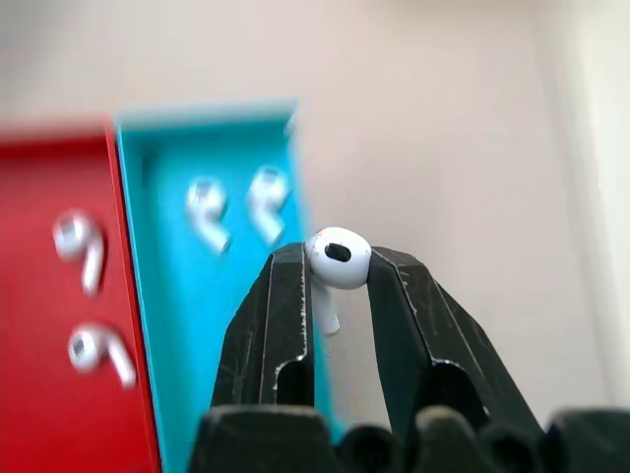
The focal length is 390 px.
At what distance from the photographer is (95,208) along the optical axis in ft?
0.571

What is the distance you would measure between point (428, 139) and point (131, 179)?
15.3 cm

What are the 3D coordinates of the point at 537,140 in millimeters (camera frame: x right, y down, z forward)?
(136, -56, 230)

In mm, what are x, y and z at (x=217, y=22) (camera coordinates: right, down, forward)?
(-47, -108, 197)

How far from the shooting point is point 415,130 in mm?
215

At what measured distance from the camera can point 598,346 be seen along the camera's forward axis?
0.228 meters

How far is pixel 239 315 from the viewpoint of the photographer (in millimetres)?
68

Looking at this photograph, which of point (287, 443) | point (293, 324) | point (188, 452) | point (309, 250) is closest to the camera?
point (287, 443)

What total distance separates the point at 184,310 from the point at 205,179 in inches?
2.42

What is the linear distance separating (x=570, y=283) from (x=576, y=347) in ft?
0.122

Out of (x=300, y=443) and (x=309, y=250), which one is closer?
(x=300, y=443)

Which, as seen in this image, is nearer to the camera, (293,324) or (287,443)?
(287,443)

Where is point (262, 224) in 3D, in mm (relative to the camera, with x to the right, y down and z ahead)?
(-22, -5, 186)

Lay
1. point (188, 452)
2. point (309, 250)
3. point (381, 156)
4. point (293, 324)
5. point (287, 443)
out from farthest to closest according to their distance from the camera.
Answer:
point (381, 156) → point (188, 452) → point (309, 250) → point (293, 324) → point (287, 443)

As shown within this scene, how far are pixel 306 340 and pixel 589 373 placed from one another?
24.0cm

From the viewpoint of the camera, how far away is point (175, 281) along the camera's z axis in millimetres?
180

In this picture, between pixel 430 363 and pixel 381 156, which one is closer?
pixel 430 363

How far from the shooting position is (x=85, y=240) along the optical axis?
0.166m

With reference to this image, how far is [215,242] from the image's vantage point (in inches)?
7.15

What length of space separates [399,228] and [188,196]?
10.8 centimetres

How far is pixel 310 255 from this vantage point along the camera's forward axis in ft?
0.324

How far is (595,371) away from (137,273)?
0.254 meters

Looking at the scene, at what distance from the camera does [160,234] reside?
0.587 feet
